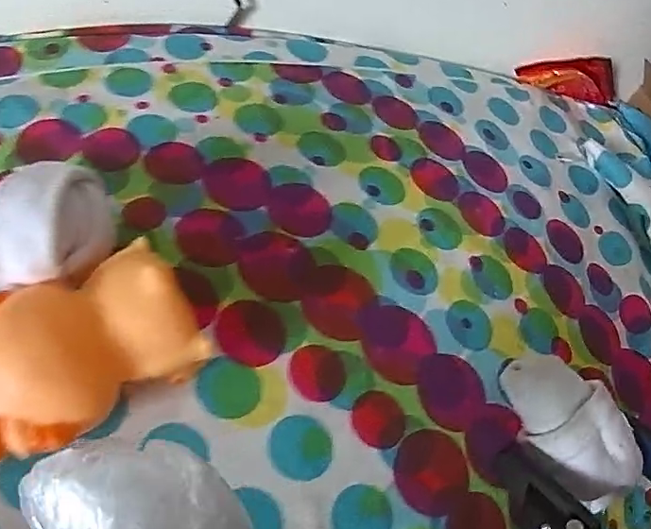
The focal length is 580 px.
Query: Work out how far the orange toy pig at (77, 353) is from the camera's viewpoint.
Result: The orange toy pig at (77, 353) sits about 6.2 in away.
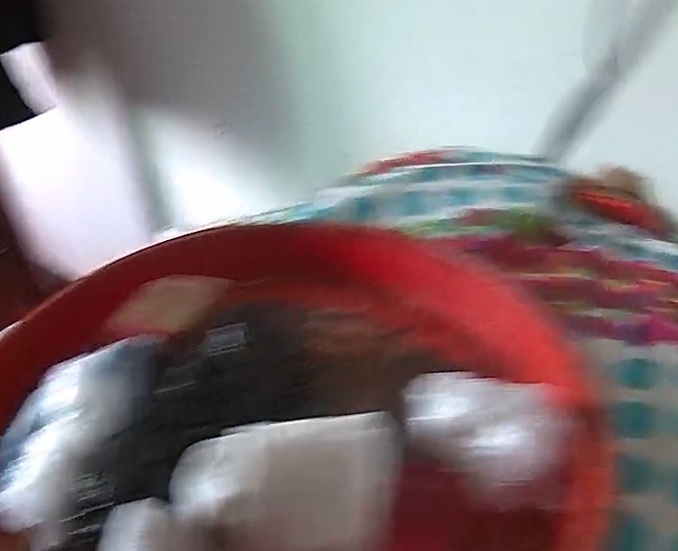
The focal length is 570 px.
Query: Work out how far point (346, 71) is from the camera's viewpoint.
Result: Point (346, 71) sits about 22.1 in away.
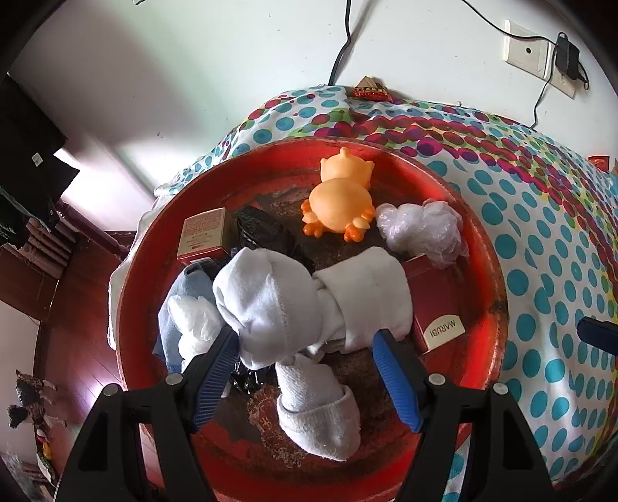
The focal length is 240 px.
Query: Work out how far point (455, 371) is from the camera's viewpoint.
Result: Point (455, 371) sits about 5.3 in away.
